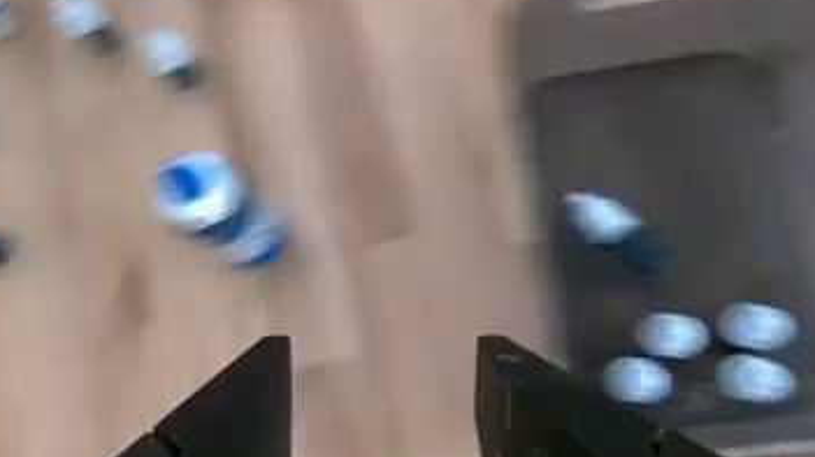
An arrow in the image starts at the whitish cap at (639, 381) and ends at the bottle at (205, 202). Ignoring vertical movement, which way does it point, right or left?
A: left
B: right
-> A
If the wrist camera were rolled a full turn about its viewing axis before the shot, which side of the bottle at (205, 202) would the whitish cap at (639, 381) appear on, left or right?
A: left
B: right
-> B
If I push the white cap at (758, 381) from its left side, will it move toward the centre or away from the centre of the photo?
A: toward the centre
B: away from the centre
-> B
